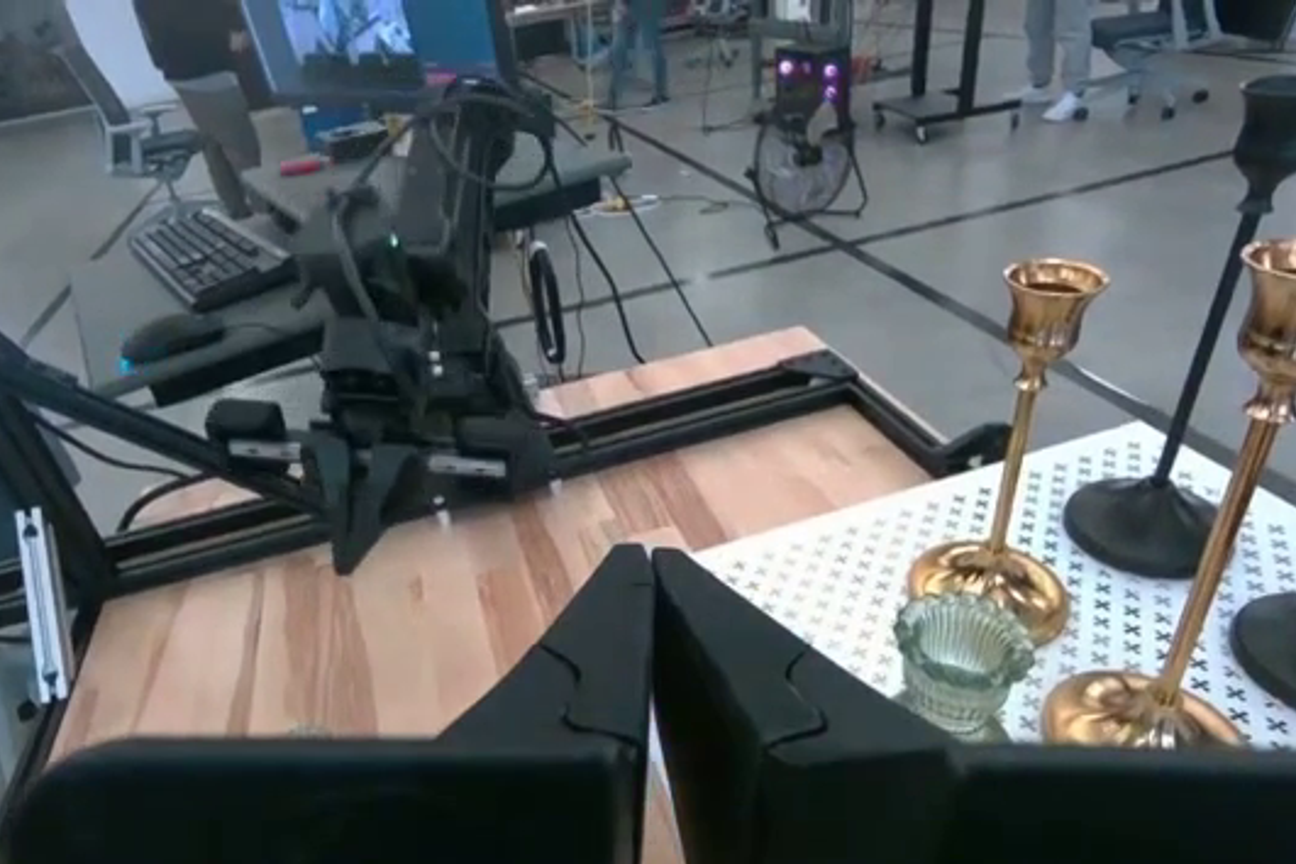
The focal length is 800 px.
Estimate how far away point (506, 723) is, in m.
0.06
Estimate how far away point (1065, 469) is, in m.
0.43
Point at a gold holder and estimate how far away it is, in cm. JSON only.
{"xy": [1119, 709], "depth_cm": 29.1}
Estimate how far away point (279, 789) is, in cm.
3.5
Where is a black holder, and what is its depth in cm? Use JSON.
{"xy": [1141, 523], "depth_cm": 37.1}
